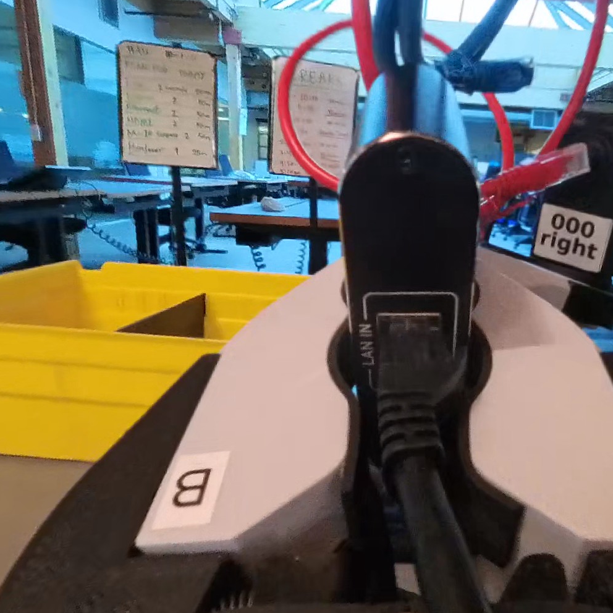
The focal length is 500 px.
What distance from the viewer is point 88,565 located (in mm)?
68

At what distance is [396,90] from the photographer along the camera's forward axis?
3.58 inches

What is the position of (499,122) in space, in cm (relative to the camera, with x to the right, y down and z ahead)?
(8.2, -7.7, 19.4)

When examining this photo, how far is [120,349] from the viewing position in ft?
1.141

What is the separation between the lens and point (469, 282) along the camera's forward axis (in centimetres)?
8.2

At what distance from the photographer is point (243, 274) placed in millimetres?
536

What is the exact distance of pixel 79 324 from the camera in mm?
589

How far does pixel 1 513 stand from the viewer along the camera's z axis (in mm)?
343

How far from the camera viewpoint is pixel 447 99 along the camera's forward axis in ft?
0.302

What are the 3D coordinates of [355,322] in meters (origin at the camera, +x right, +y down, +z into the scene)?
(0.010, 0.003, 0.091)

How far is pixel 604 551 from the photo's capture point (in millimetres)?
55

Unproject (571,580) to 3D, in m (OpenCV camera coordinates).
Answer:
(0.034, 0.035, 0.058)
